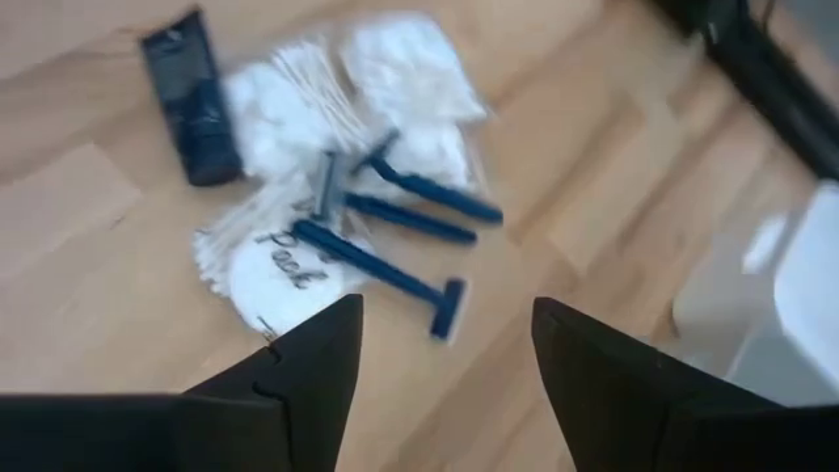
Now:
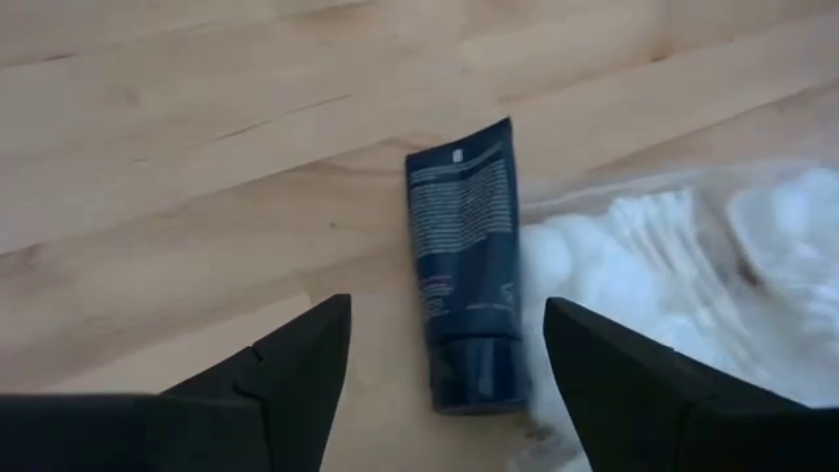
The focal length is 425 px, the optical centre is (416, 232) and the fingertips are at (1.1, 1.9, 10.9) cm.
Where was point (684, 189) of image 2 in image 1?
[319, 37]
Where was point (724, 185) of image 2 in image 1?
[340, 32]
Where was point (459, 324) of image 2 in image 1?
[192, 133]
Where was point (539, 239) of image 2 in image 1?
[234, 81]
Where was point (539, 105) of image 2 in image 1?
out of view
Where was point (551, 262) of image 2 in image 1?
[243, 93]
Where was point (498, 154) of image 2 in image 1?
[197, 32]
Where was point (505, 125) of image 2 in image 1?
[197, 11]
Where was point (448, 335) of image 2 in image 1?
[188, 139]
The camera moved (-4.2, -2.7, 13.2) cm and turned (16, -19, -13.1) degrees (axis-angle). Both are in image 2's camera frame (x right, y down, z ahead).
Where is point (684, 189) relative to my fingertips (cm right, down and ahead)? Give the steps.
Match in image 1: (319, 37)
Lens distortion: small
Without the rotation = (319, 37) rotated by (-16, 19, 13.1) degrees = (493, 168)
Disparity in x = 493 − 684 = -191 px
Pixels from centre = 493 − 416 = 77 px
Depth = (focal length × move right − pixels from centre × move ahead) ÷ disparity = (425 × (-4.2) − 77 × 13.2) ÷ (-191) = (-1785 − 1016.4) ÷ (-191) = -2801.4 ÷ (-191) = 14.7 cm
Right of the camera = (x − centre x) × depth ÷ focal length = (684 − 416) × 14.7 ÷ 425 = 9.3 cm
Down from the camera = (y − centre y) × depth ÷ focal length = (189 − 232) × 14.7 ÷ 425 = -1.5 cm
From the fingertips = (right, down, depth) − fingertips = (9.3, -1.5, 14.7) − (1.1, 1.9, 10.9) = (8.2, -3.4, 3.8) cm
Would the fingertips close on that exact spot? no
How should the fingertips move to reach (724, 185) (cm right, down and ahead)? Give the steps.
Match in image 1: (340, 32)
Lens distortion: small
Without the rotation = (340, 32) rotated by (-16, 19, 13.1) degrees = (513, 166)
Disparity in x = 513 − 724 = -211 px
Pixels from centre = 513 − 416 = 97 px
Depth = (focal length × move right − pixels from centre × move ahead) ÷ disparity = (425 × (-4.2) − 97 × 13.2) ÷ (-211) = (-1785 − 1280.4) ÷ (-211) = -3065.4 ÷ (-211) = 14.5 cm
Right of the camera ≈ 10.7 cm
Down from the camera ≈ -1.6 cm
From the fingertips = (right, down, depth) − fingertips = (10.7, -1.6, 14.5) − (1.1, 1.9, 10.9) = (9.6, -3.5, 3.6) cm
Would the fingertips close on that exact spot? no
